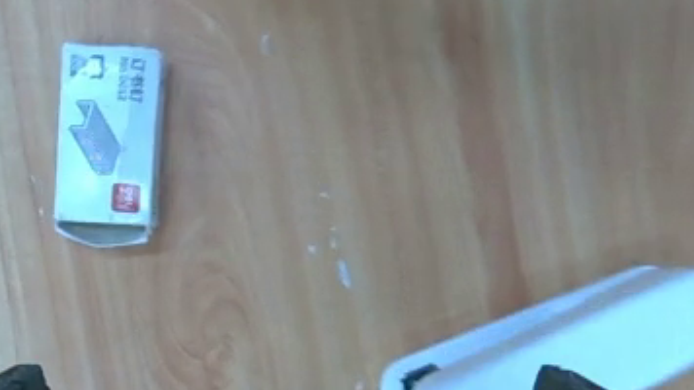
What's the small white box's width? about 3.0 cm
What does the small white box measure lengthwise? about 6.1 cm
